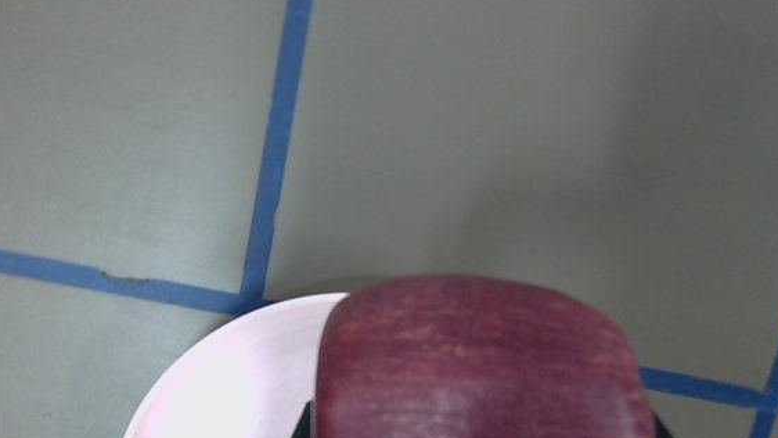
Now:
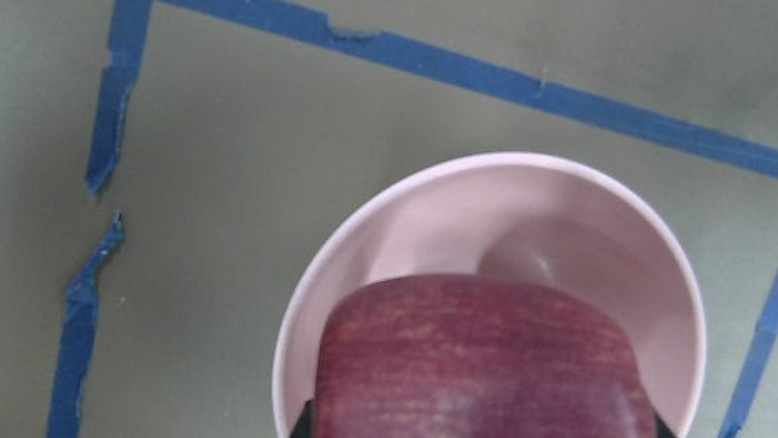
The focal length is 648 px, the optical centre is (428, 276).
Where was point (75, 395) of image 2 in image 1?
out of view
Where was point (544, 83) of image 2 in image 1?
out of view
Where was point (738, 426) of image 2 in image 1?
out of view
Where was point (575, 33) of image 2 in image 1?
out of view
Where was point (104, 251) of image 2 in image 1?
out of view
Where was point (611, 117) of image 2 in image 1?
out of view
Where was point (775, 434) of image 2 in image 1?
out of view
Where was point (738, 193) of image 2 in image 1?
out of view
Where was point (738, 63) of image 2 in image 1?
out of view
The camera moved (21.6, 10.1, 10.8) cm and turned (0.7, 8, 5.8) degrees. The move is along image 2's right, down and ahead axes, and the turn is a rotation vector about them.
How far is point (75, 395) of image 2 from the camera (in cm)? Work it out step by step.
Same point in image 1: out of view, so can't triangulate
Depth: about 22.4 cm
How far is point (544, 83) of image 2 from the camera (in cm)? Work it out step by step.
Same point in image 1: out of view, so can't triangulate
Depth: about 23.5 cm
